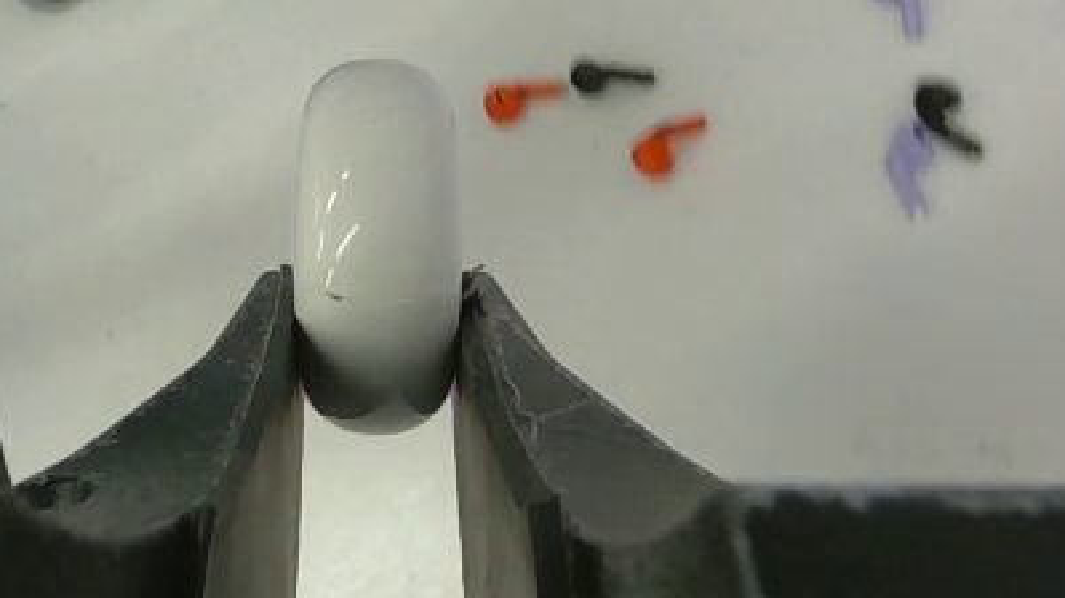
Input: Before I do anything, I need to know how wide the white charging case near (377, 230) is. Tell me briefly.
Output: Approximately 0.8 inches.
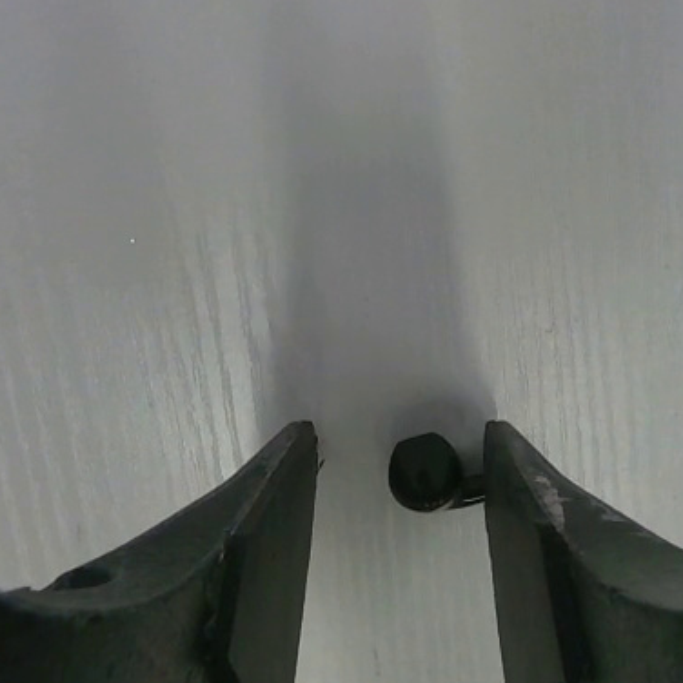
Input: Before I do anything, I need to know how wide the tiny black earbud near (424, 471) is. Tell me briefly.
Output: Approximately 0.6 inches.
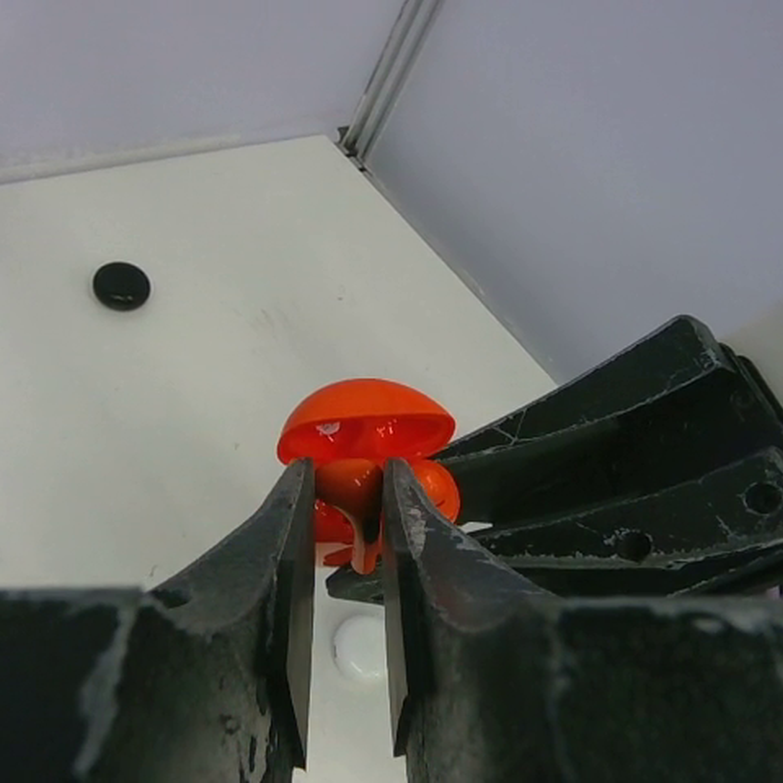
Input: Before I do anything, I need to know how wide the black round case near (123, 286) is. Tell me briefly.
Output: Approximately 1.8 inches.
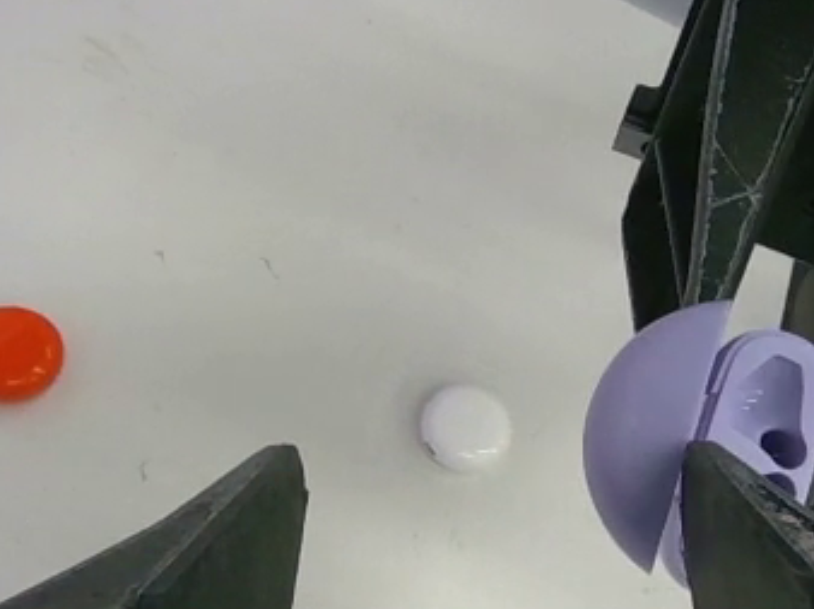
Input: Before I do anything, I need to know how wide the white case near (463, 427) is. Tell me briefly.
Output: Approximately 2.0 inches.
